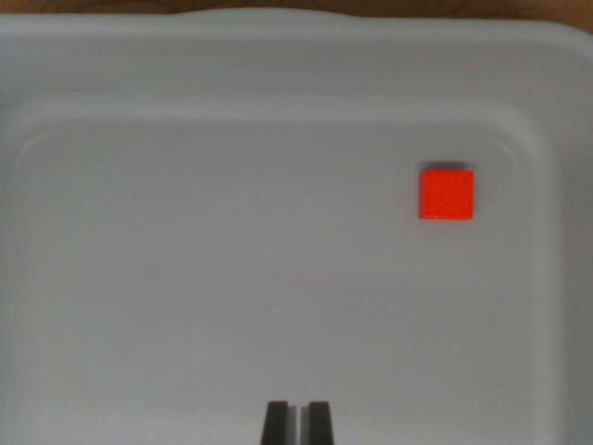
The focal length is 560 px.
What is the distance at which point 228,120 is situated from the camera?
534mm

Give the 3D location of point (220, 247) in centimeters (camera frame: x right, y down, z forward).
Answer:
(-7.5, 1.8, 52.8)

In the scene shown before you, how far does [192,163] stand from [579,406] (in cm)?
41.6

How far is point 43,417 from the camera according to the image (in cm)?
51.4

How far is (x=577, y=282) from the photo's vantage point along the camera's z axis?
0.519 metres

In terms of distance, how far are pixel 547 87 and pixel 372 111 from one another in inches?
6.02

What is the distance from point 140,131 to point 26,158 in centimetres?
10.6

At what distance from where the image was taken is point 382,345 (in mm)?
527

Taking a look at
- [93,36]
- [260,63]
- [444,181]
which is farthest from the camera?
[444,181]

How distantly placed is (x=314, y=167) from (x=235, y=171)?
7.4 centimetres

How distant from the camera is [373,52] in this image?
17.55 inches

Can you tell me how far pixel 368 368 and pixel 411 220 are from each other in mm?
144

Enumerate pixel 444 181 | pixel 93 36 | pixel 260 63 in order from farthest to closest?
pixel 444 181
pixel 260 63
pixel 93 36

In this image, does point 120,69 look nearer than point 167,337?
Yes

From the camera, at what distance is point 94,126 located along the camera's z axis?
53.0 cm

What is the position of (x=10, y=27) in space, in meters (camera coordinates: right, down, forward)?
(-0.209, -0.145, 0.411)

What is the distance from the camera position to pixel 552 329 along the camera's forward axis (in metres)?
0.532

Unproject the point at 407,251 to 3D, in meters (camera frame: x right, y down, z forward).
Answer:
(0.101, 0.022, 0.533)

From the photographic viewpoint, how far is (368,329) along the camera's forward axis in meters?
0.527

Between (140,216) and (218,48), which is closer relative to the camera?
(218,48)

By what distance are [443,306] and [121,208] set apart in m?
0.313

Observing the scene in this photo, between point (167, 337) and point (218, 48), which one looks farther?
point (167, 337)

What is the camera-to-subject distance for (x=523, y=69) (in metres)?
0.481
